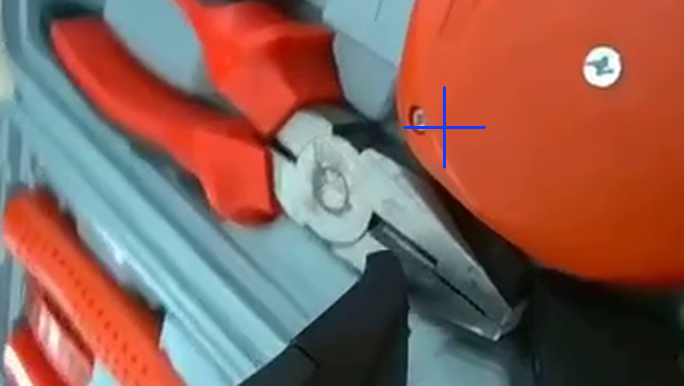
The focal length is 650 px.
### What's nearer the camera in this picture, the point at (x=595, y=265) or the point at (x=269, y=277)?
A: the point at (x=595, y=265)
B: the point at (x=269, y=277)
A

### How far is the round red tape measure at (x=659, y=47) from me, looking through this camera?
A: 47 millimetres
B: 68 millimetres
B

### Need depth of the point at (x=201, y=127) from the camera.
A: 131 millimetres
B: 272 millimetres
A

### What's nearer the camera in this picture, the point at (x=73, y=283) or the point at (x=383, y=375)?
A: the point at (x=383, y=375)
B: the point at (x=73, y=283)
A

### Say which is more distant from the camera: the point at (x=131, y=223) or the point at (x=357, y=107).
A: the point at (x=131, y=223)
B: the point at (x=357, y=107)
A

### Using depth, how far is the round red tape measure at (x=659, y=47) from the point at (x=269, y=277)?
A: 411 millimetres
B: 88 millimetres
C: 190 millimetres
B

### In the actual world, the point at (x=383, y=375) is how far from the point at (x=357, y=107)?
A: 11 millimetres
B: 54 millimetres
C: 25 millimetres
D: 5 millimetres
B

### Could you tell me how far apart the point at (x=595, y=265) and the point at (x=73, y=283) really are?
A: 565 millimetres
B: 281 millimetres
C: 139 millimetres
C

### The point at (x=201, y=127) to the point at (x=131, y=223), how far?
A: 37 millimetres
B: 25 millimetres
A

